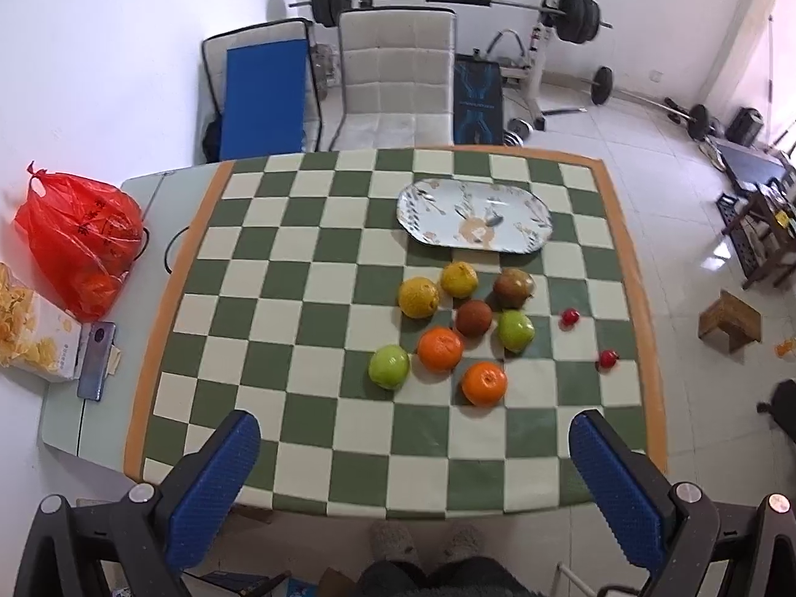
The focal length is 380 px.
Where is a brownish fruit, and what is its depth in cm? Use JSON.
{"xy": [473, 319], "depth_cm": 53.4}
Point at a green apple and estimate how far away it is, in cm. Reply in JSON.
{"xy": [391, 363], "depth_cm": 50.9}
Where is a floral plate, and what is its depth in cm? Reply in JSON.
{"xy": [456, 213], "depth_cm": 67.4}
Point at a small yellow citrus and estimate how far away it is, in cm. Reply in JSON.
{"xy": [418, 296], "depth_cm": 54.6}
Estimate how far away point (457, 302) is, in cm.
60.0
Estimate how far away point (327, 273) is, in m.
0.623
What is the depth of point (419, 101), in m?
1.259
